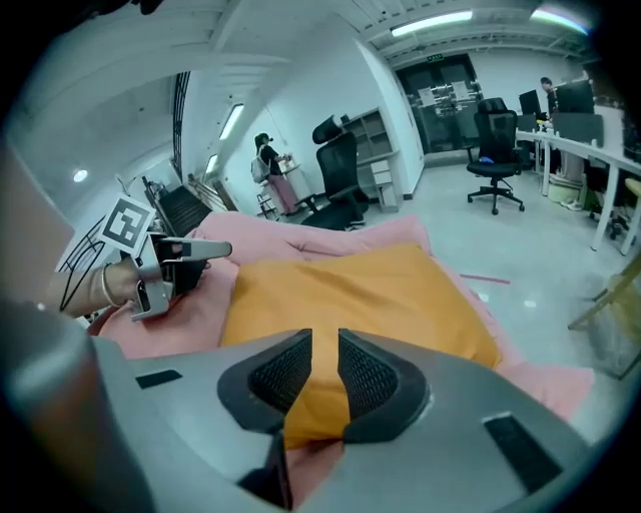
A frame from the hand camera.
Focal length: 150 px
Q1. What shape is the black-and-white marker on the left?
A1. The black-and-white marker is square.

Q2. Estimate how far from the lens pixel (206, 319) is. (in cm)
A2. 23 cm

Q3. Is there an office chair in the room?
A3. Yes, more than one

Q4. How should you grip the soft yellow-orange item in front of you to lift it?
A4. Pinch a fold or edge firmly

